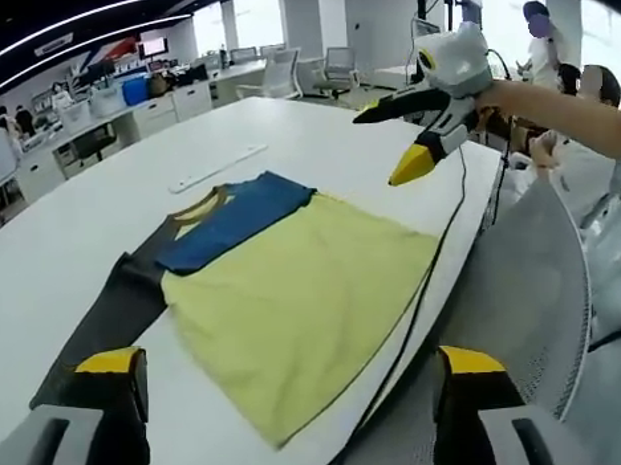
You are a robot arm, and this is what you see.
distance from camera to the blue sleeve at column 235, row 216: 0.491 m
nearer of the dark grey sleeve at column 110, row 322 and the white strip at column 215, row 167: the dark grey sleeve
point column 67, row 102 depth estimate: 3.356 m
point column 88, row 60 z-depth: 4.234 m
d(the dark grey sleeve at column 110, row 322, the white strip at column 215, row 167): 0.465 m
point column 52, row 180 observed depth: 1.499 m
